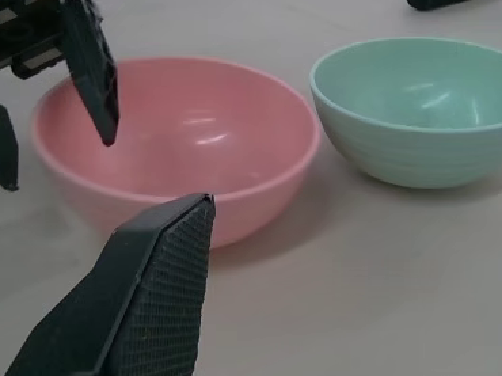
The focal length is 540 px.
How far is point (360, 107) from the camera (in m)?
0.342
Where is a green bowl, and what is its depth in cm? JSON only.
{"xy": [428, 113], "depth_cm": 35.8}
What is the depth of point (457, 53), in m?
0.356
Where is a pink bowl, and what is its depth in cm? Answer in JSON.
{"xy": [220, 129], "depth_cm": 32.1}
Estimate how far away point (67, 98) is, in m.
0.273
